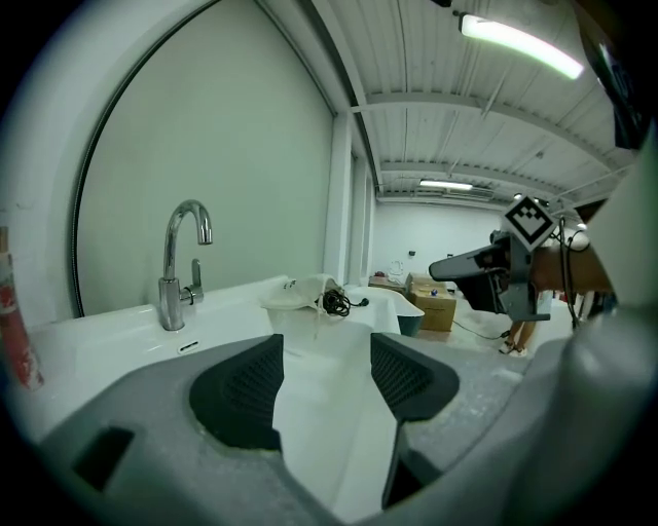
When you look at this photo, can you tell me which of the two, the point at (432,134) or the bag near (301,295), is positioned farther away from the camera that took it? Answer in a sentence. -> The point at (432,134) is farther.
camera distance: the point at (208,219) less than the point at (452,198)? Yes or no? -> yes
The point at (452,198) from the bag near (301,295), distance? Tell me briefly. -> Close to 15.3 ft.
how far away is the point at (441,199) from the camera in this shot
Tell me briefly. -> Looks like 11.2 ft.
